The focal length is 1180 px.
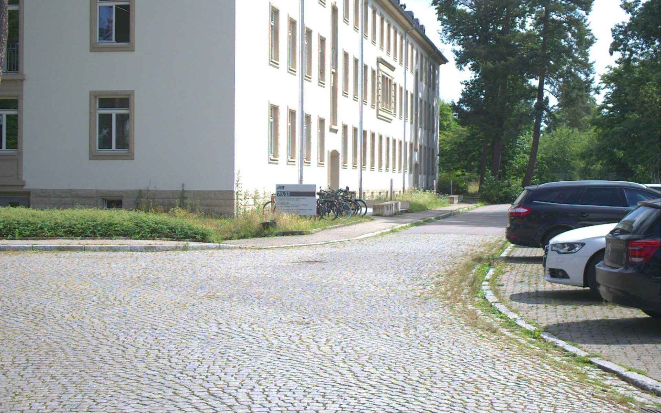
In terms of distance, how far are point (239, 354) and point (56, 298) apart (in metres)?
5.13

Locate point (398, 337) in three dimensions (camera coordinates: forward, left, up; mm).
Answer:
(11298, -677, -1287)

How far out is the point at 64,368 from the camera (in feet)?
31.1

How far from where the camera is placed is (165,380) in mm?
8778

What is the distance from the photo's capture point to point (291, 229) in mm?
33602

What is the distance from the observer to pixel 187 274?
60.1ft

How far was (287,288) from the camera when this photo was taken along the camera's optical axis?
16.3 metres

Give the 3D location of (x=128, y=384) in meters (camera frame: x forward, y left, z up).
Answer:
(8.44, 1.43, -1.29)

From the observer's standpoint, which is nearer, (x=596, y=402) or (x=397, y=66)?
(x=596, y=402)

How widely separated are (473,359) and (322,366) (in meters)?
1.46

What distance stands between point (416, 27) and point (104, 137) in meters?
43.3

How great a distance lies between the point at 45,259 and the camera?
70.7 ft

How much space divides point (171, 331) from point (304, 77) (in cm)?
3540

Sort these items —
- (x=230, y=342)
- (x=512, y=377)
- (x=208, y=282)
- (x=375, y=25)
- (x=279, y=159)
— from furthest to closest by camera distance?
(x=375, y=25) > (x=279, y=159) > (x=208, y=282) > (x=230, y=342) > (x=512, y=377)

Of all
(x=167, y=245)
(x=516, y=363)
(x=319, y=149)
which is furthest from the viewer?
(x=319, y=149)

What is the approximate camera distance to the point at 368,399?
321 inches

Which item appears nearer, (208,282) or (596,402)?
(596,402)

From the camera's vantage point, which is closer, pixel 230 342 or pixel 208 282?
pixel 230 342

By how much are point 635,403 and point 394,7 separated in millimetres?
62302

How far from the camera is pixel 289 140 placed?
4382cm

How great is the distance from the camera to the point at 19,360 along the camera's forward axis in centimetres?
981

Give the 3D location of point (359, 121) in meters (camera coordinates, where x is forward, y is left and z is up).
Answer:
(58.60, -1.54, 3.98)

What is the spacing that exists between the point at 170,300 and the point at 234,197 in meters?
23.6
